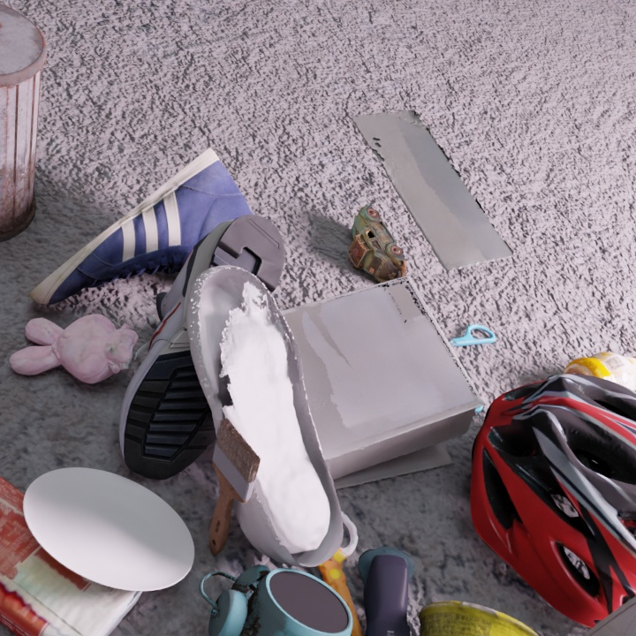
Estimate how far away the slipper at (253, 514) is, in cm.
65.1
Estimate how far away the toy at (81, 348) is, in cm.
72.4
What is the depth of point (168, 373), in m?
0.686
